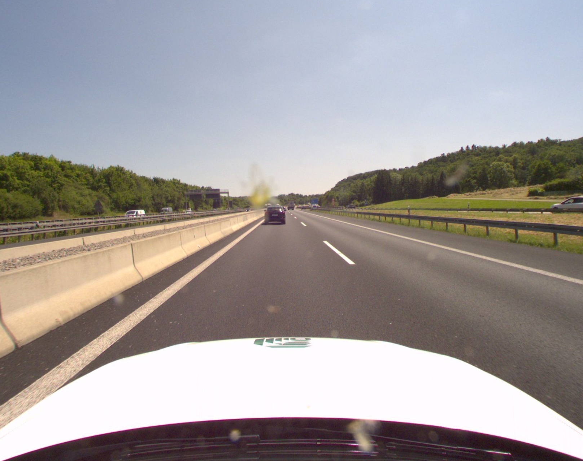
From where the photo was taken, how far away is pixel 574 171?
6893cm

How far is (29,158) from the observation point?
65.8 meters

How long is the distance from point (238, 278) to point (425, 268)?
14.5ft

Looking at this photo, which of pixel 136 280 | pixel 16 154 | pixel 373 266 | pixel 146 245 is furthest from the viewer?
pixel 16 154

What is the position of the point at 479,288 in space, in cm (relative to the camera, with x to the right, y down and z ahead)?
(329, 98, 643)

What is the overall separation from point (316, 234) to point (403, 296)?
1251 centimetres

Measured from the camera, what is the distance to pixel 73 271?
5.18 m

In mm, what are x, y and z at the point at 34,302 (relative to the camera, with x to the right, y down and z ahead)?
(-3238, 887, 4343)

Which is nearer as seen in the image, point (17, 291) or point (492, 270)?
point (17, 291)

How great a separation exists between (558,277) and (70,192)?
79.2m

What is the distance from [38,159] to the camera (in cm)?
6068

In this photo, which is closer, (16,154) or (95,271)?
(95,271)

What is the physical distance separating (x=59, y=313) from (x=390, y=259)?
7845mm

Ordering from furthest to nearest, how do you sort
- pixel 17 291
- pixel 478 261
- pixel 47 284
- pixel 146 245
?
pixel 478 261, pixel 146 245, pixel 47 284, pixel 17 291

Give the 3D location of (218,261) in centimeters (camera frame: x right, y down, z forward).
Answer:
(-205, 83, 974)

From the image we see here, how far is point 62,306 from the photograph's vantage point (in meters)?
4.76

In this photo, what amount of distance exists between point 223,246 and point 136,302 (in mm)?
7650

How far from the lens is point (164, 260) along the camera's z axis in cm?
889

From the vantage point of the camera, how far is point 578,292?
613cm

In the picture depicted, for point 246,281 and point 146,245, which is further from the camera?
point 146,245

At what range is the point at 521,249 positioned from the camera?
11771 millimetres

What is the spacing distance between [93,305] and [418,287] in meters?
5.43

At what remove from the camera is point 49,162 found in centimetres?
6964
